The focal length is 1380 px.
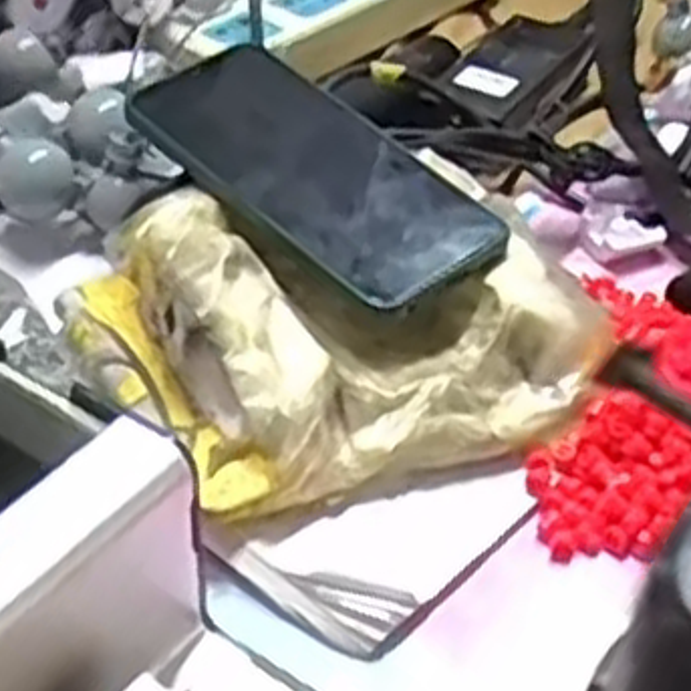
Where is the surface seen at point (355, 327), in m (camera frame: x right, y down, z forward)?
(0.004, -0.007, 0.562)

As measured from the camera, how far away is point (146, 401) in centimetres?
53.1

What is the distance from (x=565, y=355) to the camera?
0.556m

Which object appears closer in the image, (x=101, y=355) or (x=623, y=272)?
(x=101, y=355)

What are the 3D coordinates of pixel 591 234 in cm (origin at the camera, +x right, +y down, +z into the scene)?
(11.8, -5.3, 66.4)

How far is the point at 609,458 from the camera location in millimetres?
529

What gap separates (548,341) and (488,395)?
0.123 ft

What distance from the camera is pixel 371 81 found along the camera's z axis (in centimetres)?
69.4

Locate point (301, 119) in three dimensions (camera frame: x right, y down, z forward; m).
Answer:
(-0.020, -0.099, 0.604)

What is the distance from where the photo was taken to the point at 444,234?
55.6 centimetres

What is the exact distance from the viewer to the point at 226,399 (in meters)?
0.505

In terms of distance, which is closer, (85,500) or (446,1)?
(85,500)

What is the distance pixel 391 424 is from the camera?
50.9cm

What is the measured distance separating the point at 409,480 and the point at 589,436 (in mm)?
72

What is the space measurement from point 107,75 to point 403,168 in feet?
0.611

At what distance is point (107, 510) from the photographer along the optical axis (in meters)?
0.321

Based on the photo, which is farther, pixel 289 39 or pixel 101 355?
pixel 289 39

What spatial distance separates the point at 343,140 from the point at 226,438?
0.532 ft

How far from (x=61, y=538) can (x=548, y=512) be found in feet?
0.809

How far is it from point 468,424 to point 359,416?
42 mm

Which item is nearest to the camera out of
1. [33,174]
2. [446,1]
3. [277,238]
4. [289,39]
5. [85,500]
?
[85,500]

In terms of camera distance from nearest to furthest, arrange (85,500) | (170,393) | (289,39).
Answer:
(85,500)
(170,393)
(289,39)

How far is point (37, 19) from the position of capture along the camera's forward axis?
29.46 inches
